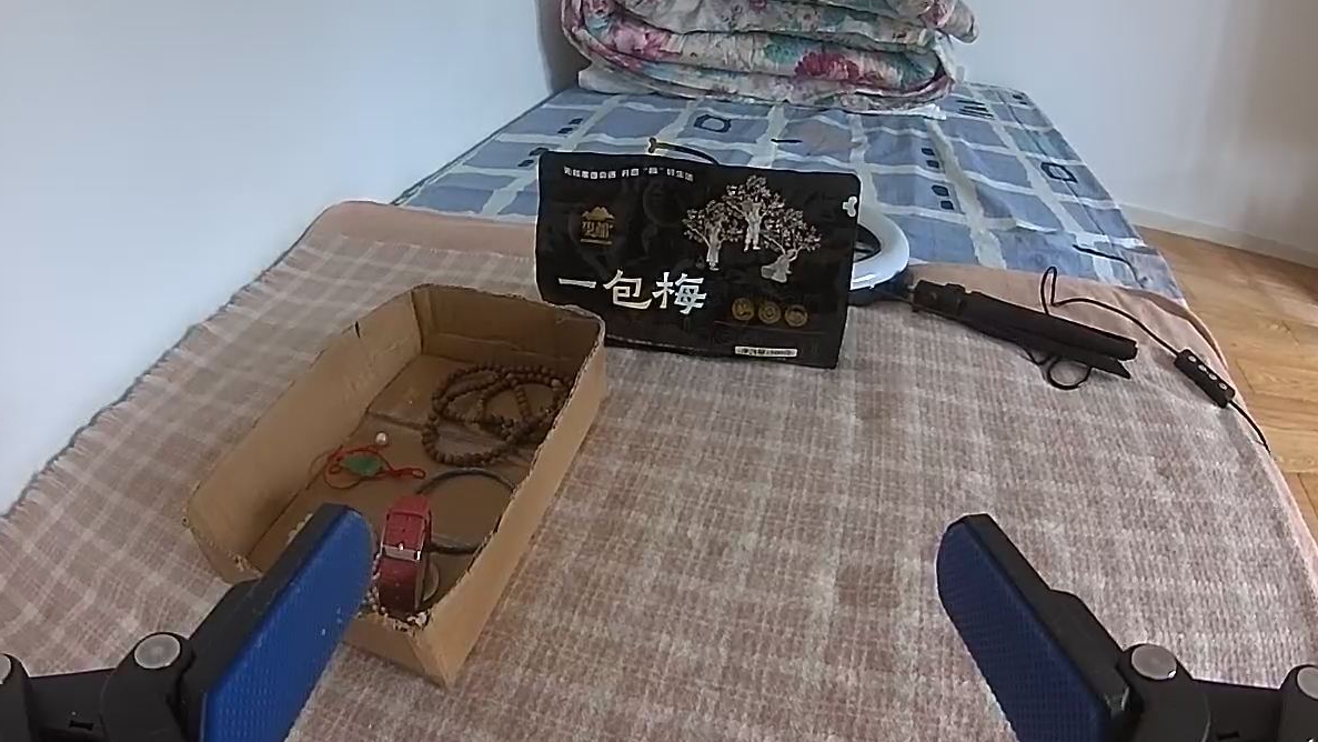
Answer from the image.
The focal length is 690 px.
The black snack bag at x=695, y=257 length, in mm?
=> Probably 237 millimetres.
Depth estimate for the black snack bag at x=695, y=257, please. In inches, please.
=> It's roughly 19.8 inches from the lens.
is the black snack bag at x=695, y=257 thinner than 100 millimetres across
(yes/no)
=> No
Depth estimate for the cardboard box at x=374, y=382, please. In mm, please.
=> The cardboard box at x=374, y=382 sits about 475 millimetres away.
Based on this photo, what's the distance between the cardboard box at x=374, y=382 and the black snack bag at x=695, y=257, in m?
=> That's roughly 0.256 metres.
